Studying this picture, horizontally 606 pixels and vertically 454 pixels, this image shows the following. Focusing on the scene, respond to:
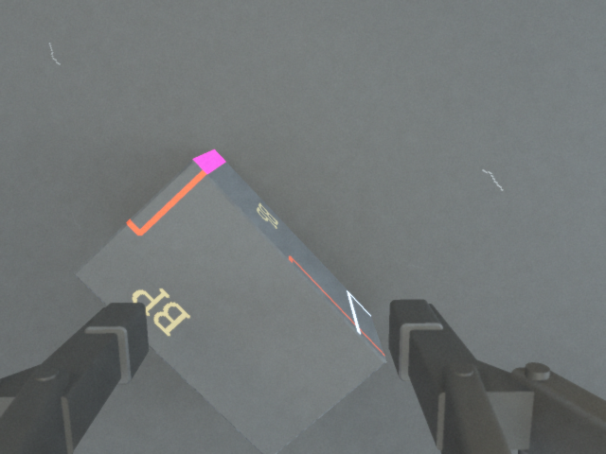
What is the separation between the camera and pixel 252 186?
208 millimetres

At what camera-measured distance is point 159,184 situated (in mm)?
208

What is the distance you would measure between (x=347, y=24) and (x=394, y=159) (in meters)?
0.051

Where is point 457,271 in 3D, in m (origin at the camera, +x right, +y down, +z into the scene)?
(0.060, 0.017, 0.215)

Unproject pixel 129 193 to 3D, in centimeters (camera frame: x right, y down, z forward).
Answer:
(-6.5, -1.3, 20.8)

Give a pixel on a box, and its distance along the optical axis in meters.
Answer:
(238,304), 0.171 meters

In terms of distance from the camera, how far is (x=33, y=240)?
0.212m

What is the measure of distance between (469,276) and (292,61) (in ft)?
0.347

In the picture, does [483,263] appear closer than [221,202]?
No

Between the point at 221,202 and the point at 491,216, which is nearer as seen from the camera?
the point at 221,202

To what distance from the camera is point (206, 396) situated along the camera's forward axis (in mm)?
177

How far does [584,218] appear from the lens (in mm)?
211

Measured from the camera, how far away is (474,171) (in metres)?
0.207

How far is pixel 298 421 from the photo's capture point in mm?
179

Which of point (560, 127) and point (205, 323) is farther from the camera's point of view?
point (560, 127)

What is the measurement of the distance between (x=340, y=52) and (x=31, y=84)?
0.367ft

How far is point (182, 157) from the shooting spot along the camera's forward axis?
0.674 ft

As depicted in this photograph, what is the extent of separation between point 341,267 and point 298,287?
0.156ft
